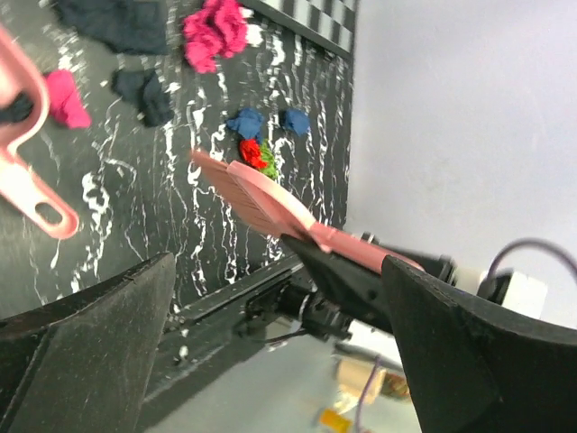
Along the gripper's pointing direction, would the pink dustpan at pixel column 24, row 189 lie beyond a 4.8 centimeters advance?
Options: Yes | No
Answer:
Yes
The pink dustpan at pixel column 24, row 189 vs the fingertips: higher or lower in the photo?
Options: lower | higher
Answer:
higher
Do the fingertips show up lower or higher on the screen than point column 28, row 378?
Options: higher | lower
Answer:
higher
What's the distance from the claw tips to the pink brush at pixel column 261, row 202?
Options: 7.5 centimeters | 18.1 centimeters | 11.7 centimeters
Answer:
11.7 centimeters
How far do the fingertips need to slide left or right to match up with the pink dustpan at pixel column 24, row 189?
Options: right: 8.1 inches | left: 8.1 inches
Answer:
left: 8.1 inches
